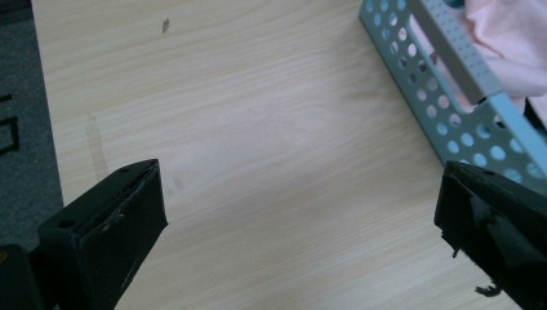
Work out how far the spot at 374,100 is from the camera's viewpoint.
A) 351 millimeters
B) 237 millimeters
B
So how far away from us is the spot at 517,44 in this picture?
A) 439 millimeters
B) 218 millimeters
B
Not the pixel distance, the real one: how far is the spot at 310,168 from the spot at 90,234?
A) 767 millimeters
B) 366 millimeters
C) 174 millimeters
C
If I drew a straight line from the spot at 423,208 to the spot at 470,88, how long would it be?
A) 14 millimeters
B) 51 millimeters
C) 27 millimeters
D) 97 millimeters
D
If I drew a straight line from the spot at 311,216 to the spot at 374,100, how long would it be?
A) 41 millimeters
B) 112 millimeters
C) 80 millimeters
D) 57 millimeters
B
